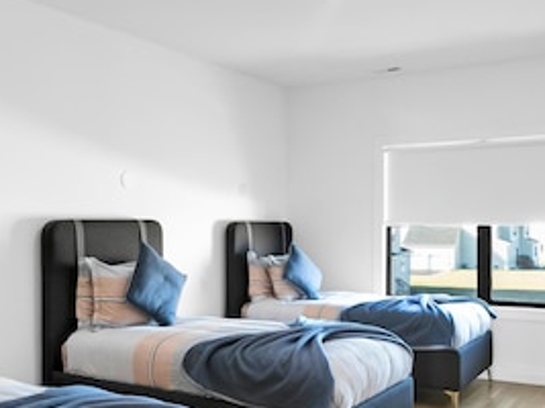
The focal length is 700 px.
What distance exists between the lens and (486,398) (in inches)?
205

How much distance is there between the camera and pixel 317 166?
265 inches

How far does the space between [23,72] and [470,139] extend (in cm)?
364

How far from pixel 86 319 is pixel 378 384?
183cm

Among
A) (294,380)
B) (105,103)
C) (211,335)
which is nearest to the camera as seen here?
(294,380)

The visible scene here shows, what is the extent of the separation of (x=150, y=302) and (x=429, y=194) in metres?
2.98

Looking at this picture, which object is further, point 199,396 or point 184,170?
point 184,170

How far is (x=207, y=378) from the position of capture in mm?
3532

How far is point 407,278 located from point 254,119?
2.05m

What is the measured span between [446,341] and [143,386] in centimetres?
221

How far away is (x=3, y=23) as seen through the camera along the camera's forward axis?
4085 mm

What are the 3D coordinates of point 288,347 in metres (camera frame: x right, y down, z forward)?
(0.08, 0.71, 3.40)

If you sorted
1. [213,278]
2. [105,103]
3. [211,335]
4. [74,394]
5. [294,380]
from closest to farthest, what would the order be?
[74,394], [294,380], [211,335], [105,103], [213,278]

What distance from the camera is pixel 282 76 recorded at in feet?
20.9

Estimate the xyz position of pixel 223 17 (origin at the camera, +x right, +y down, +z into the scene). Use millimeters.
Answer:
(-315, -1198, 4574)

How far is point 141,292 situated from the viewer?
169 inches

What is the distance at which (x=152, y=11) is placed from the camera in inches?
176

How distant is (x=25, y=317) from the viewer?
13.6 ft

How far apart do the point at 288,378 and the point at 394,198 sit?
3.44 m

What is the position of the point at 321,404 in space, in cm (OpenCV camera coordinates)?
(23, 94, 318)

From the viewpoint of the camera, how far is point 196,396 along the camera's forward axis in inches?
141

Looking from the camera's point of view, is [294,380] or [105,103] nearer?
[294,380]
